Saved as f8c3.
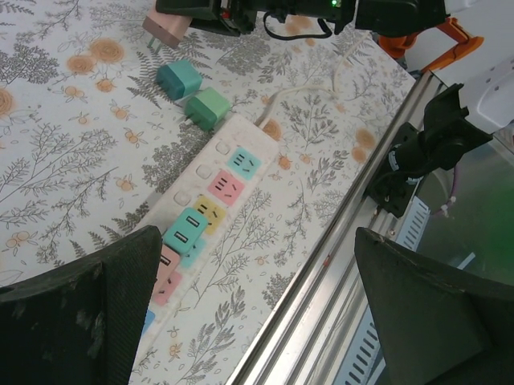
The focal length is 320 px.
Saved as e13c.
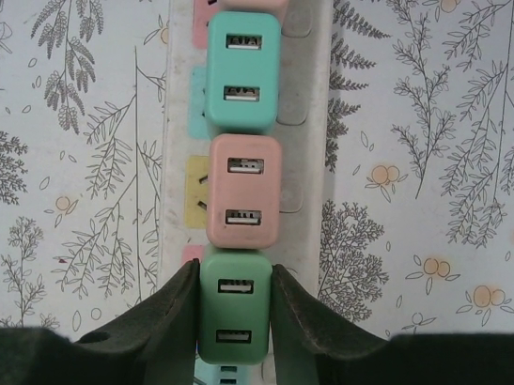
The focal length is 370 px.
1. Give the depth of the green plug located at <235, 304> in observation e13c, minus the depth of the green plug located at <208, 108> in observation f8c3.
-10.7 inches.
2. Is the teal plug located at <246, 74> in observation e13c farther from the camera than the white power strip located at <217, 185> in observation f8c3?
No.
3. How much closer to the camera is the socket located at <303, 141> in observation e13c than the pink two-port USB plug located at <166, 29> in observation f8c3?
7.5 inches.
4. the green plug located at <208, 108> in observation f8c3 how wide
About 1.8 inches.
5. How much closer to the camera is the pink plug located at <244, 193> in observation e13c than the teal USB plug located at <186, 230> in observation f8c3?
5.9 inches.
